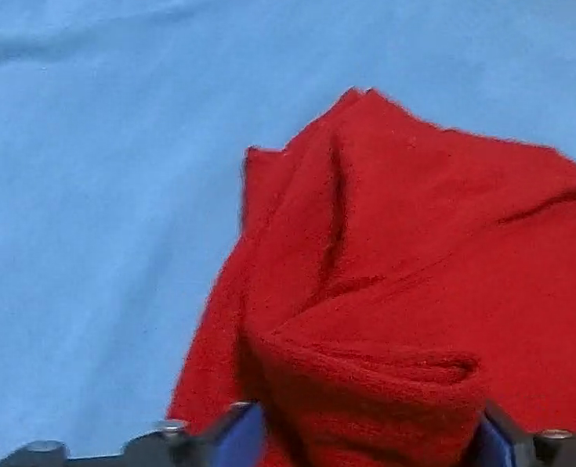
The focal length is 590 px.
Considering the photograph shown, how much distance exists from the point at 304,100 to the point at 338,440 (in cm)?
22.7

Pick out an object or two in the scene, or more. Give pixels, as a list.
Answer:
- red cloth (451, 283)

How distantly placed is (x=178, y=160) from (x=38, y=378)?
122 millimetres

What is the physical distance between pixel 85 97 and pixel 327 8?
0.777 feet

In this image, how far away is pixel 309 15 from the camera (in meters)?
0.421

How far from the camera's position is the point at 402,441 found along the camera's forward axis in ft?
0.424

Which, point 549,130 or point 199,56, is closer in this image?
point 199,56

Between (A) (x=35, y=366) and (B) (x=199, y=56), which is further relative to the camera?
(B) (x=199, y=56)

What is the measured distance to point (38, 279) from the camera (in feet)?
0.631

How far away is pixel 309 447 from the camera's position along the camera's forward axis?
13.9cm

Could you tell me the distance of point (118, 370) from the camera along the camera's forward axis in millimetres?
176

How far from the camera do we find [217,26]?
367 millimetres

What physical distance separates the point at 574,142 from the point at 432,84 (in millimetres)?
115

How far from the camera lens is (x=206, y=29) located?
1.181 feet

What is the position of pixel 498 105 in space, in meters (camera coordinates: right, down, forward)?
(0.149, -0.095, 0.397)

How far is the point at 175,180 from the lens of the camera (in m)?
0.248

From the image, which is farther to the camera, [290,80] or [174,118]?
[290,80]

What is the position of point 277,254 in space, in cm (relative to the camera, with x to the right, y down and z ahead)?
(-0.4, 0.7, 19.6)
